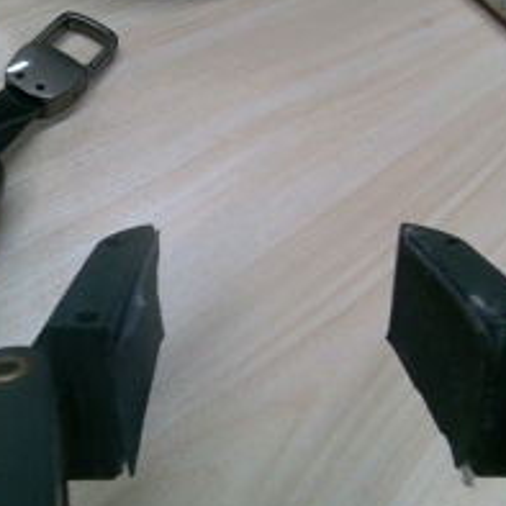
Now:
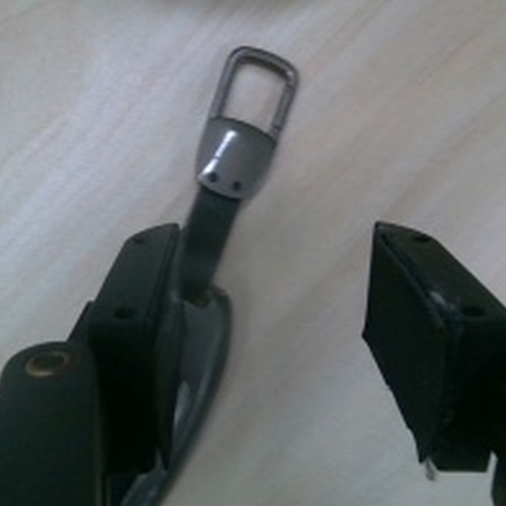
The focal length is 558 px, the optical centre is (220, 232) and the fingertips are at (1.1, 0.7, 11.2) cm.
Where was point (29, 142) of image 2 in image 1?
out of view
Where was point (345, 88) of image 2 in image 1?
[160, 68]
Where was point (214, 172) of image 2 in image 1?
[22, 71]
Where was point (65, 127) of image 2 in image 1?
out of view
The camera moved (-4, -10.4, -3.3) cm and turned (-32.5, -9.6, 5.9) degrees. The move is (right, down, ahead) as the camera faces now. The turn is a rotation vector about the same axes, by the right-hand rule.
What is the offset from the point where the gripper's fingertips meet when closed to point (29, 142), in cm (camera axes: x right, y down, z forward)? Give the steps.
In image 1: out of view, so can't triangulate
Depth by eye ≈ 15.5 cm
Right of the camera = (x − centre x) × depth / focal length = (29 − 220) × 15.5 / 558 = -5.3 cm
Down from the camera = (y − centre y) × depth / focal length = (142 − 232) × 15.5 / 558 = -2.5 cm
From the fingertips = (right, down, depth) − fingertips = (-5.3, -2.5, 15.5) − (1.1, 0.7, 11.2) = (-6.4, -3.2, 4.3) cm
Between the fingers? no
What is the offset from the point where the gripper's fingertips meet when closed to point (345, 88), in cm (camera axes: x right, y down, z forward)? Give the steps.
In image 1: (160, 68)
Lens distortion: small
With the camera's turn undone = (160, 68) rotated by (32.5, 9.6, -5.9) degrees = (205, -396)
Shift in y = -396 − 88 = -484 px
Pixels from centre = -396 − 232 = -628 px
Depth = (focal length × move down − pixels from centre × move ahead) / shift = (558 × (-10.4) − (-628) × (-3.3)) / (-484) = (-5803.2 − 2072.4) / (-484) = -7875.6 / (-484) = 16.3 cm
Right of the camera = (x − centre x) × depth / focal length = (345 − 220) × 16.3 / 558 = 3.7 cm
Down from the camera = (y − centre y) × depth / focal length = (88 − 232) × 16.3 / 558 = -4.2 cm
From the fingertips = (right, down, depth) − fingertips = (3.7, -4.2, 16.3) − (1.1, 0.7, 11.2) = (2.6, -4.9, 5.1) cm
Between the fingers? no
